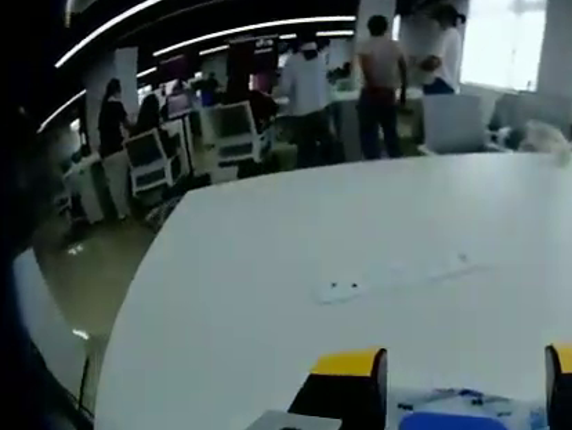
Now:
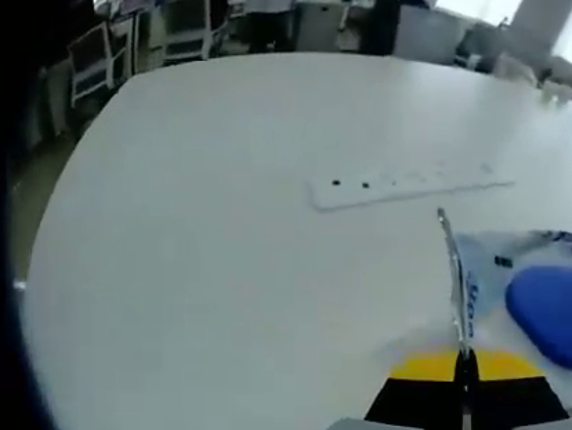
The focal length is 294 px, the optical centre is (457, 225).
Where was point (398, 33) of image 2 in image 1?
[425, 125]
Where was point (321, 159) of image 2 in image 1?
[328, 266]
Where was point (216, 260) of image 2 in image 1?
[252, 335]
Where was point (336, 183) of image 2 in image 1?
[333, 285]
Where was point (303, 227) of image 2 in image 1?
[308, 316]
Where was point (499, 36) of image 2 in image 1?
[523, 103]
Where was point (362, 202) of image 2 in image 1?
[357, 295]
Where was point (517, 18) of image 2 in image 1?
[540, 80]
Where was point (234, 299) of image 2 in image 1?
[260, 357]
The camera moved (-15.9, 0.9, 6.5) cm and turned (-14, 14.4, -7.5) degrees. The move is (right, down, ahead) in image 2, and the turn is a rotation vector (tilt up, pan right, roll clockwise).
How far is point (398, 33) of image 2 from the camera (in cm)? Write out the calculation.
Match in image 1: (425, 125)
Lens distortion: too large to triangulate
Depth ≈ 146.3 cm
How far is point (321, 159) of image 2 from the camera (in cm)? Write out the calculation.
Match in image 1: (328, 266)
Lens distortion: too large to triangulate
Depth ≈ 32.2 cm
